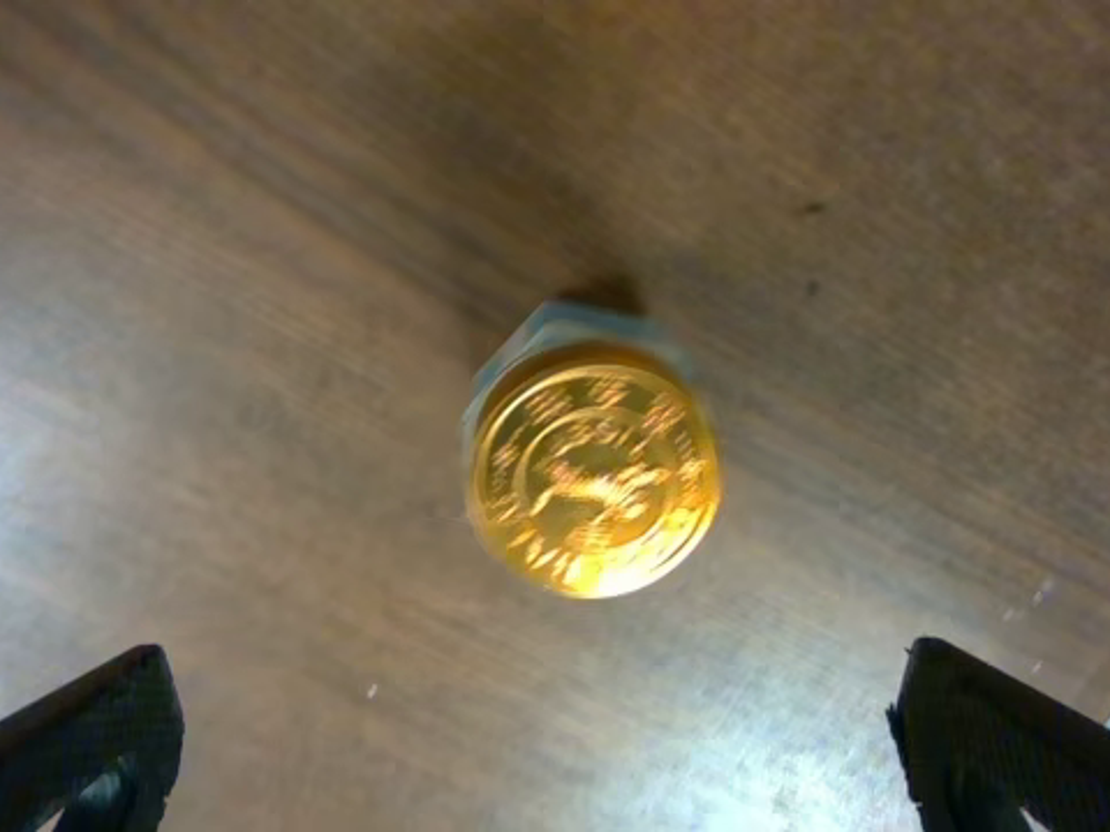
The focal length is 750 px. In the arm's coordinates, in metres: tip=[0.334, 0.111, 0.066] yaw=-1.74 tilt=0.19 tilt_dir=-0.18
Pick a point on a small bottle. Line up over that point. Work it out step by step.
Small bottle: pixel (586, 435)
Where the gripper would land: (542, 594)
Gap right in the image: about 0.007 m
Gap up in the image: about 0.026 m
Image right, in the arm's axes = (cos(yaw), sin(yaw)) = (cos(-1.74), sin(-1.74)) = (-0.168, -0.986)
Image up, in the arm's axes = (-sin(yaw), cos(yaw)) = (0.986, -0.168)
Move = gap right * image right + gap up * image up = 0.007 * (-0.168, -0.986) + 0.026 * (0.986, -0.168) = (0.024, -0.011) m
Goal = tip + move = (0.334, 0.111) + (0.024, -0.011) = (0.358, 0.100) m
Distance to move = sqrt(0.024^2 + (-0.011)^2) = 0.026 m
Lined up before moving (within 0.02 m)? 0.026 >= 0.02, so no
